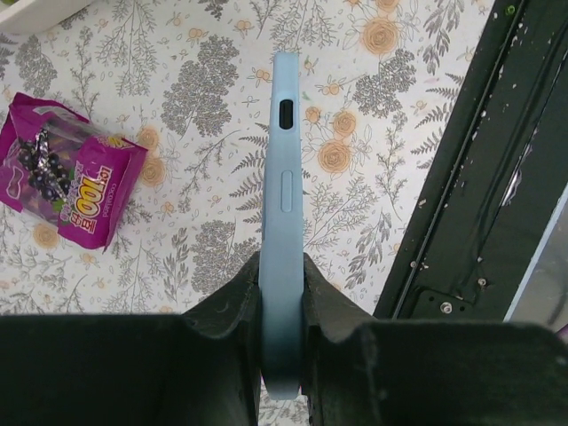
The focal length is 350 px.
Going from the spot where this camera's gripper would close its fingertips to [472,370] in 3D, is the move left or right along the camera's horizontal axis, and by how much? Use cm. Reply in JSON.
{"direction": "right", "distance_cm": 1.9}

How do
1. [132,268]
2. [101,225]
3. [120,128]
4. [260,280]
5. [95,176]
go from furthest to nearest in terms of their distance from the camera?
1. [132,268]
2. [120,128]
3. [101,225]
4. [95,176]
5. [260,280]

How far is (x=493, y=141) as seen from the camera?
40.3 cm

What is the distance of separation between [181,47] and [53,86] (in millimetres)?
180

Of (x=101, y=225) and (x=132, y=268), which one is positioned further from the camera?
(x=132, y=268)

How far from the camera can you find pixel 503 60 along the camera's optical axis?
0.389 metres

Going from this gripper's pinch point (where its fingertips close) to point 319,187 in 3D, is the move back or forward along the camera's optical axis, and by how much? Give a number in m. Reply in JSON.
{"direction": "forward", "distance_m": 0.283}

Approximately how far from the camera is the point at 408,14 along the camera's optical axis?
0.391 m

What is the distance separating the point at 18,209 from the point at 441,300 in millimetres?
529

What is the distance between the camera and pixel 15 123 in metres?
0.380

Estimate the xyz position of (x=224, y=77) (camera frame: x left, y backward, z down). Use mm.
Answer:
(75, -422, -170)

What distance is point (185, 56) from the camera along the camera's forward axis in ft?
1.388

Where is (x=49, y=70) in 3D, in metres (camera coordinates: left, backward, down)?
(0.305, -0.443, -0.189)

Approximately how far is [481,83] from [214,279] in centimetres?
40.7

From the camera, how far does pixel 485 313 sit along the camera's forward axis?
0.431 metres

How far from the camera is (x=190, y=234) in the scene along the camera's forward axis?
45.8 centimetres

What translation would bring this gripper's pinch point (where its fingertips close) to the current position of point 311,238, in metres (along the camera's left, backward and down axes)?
(-0.036, -0.294, 0.009)

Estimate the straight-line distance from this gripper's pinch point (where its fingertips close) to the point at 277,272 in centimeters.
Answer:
4.8

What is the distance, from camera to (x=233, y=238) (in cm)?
45.3

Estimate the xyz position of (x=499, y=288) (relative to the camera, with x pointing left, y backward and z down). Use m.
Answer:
(-0.265, -0.425, 0.090)

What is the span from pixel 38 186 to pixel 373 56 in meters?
0.410

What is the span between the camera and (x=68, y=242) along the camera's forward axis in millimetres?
478

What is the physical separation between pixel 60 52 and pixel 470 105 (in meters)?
0.512

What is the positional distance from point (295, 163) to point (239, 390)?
3.05 inches

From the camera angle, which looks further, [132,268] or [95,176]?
[132,268]

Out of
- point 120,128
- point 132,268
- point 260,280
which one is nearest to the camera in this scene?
point 260,280
